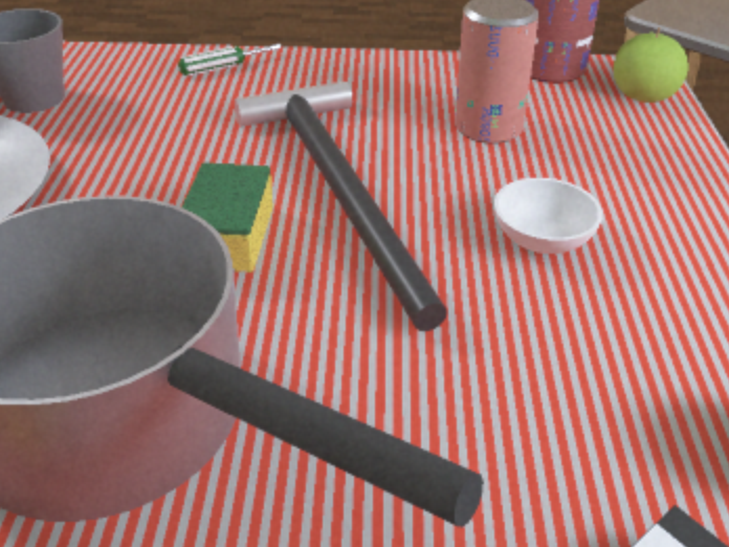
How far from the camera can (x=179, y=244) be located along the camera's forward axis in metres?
0.531

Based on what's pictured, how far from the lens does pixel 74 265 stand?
54.7cm

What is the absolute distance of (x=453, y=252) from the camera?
2.081ft

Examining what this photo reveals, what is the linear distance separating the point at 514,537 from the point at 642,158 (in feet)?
1.374

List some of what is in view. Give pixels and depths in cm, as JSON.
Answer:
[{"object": "sponge", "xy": [233, 206], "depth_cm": 60.9}, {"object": "cup", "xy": [24, 63], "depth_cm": 75.6}, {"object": "hammer", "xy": [348, 191], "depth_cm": 65.5}]

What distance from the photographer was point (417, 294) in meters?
0.560

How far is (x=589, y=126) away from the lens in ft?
2.573

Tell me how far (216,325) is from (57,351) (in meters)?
0.162

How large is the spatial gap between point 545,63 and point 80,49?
1.665 feet

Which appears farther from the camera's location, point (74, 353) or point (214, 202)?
point (214, 202)

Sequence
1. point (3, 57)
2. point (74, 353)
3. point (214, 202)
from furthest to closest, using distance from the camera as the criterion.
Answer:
point (3, 57), point (214, 202), point (74, 353)

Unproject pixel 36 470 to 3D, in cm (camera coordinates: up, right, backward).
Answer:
(-9.7, -16.3, -42.8)

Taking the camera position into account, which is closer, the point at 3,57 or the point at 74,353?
the point at 74,353

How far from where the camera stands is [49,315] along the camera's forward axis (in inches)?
21.97

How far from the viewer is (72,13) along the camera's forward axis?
264.1cm

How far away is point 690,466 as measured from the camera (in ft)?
1.586

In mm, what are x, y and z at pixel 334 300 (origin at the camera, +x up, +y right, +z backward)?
(-19, -21, -592)

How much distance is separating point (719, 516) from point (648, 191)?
319 millimetres
